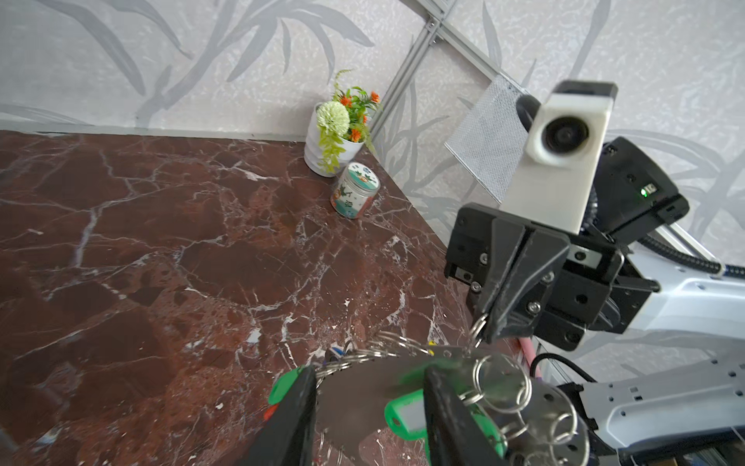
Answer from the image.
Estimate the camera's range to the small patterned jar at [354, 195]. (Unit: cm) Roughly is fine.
approx. 55cm

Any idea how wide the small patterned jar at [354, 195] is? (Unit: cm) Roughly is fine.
approx. 8cm

